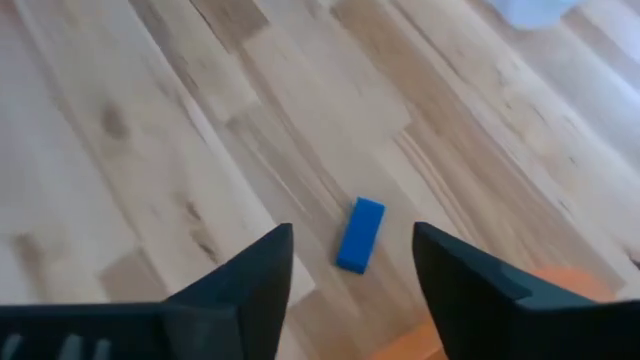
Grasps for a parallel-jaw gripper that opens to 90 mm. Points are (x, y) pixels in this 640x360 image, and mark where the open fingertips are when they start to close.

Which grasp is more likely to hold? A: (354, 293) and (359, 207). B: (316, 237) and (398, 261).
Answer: B

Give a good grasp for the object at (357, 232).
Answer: [[331, 224], [392, 245]]

